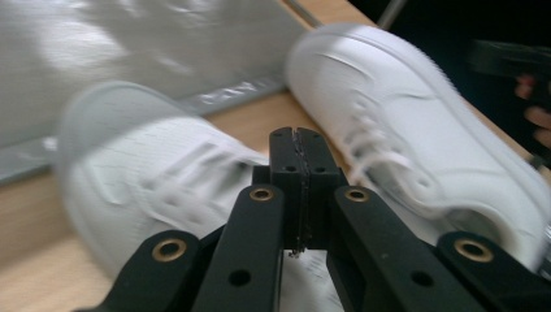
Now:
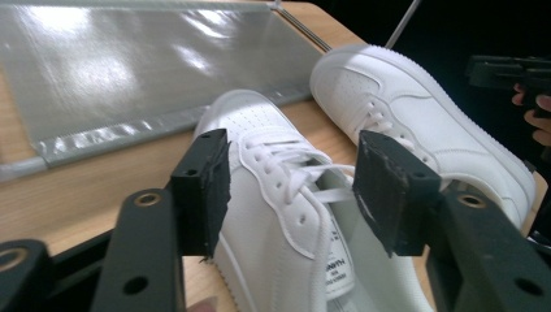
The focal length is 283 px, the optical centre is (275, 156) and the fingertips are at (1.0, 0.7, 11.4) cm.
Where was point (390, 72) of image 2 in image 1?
[385, 62]
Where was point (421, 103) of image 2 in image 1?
[423, 105]
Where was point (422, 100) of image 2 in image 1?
[425, 102]
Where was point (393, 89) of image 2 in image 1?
[387, 85]
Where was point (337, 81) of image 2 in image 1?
[318, 72]
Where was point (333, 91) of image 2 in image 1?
[313, 85]
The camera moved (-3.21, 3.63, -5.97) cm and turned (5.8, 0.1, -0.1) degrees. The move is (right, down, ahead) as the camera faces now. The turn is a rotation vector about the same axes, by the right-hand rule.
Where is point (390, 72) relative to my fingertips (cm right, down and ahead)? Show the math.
In image 1: (385, 62)
Lens distortion: small
With the camera's turn undone = (385, 62) rotated by (-5.8, -0.1, 0.1) degrees = (382, 93)
Disparity in y = 93 − 72 = 21 px
Pixels from centre = 93 − 156 = -63 px
Depth = (focal length × move down − pixels from centre × move ahead) / disparity = (283 × 3.63 − (-63) × (-5.97)) / 21 = (1027.29 − 376.11) / 21 = 651.18 / 21 = 31.0 cm
Right of the camera = (x − centre x) × depth / focal length = (390 − 275) × 31.0 / 283 = 12.6 cm
Down from the camera = (y − centre y) × depth / focal length = (72 − 156) × 31.0 / 283 = -9.2 cm
From the fingertips = (right, down, depth) − fingertips = (12.6, -9.2, 31.0) − (1.0, 0.7, 11.4) = (11.6, -9.9, 19.6) cm
If I closed now, would that point be between the fingertips? no
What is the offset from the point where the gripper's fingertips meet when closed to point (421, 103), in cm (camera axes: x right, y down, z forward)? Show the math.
In image 1: (423, 105)
Lens distortion: small
With the camera's turn undone = (423, 105) rotated by (-5.8, -0.1, 0.1) degrees = (421, 134)
Disparity in y = 134 − 103 = 31 px
Pixels from centre = 134 − 156 = -22 px
Depth = (focal length × move down − pixels from centre × move ahead) / disparity = (283 × 3.63 − (-22) × (-5.97)) / 31 = (1027.29 − 131.34) / 31 = 895.95 / 31 = 28.9 cm
Right of the camera ≈ 15.0 cm
Down from the camera ≈ -5.5 cm
From the fingertips = (right, down, depth) − fingertips = (15.0, -5.5, 28.9) − (1.0, 0.7, 11.4) = (14.0, -6.2, 17.5) cm
If I closed now, would that point be between the fingertips? no
